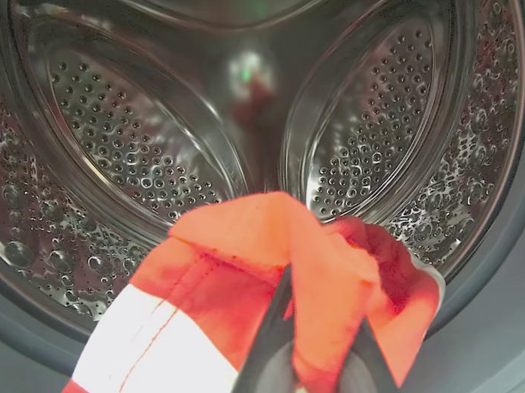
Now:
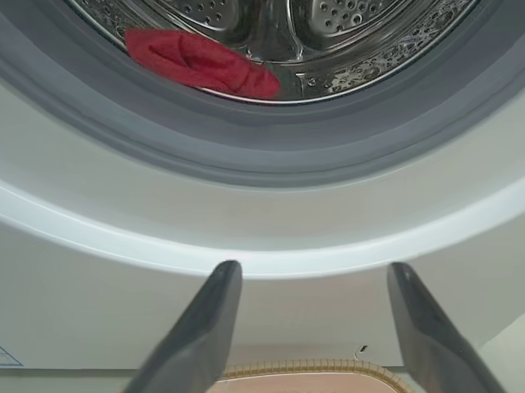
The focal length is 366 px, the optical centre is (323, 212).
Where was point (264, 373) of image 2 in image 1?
out of view
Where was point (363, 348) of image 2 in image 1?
out of view
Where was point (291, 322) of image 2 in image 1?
out of view
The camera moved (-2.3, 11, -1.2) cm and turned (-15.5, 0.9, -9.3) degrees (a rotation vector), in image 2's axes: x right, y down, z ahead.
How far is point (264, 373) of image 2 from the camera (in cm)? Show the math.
Match in image 1: out of view, so can't triangulate
Depth by eye ≈ 30.6 cm
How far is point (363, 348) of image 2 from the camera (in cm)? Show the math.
Match in image 1: out of view, so can't triangulate
Depth by eye ≈ 39.1 cm
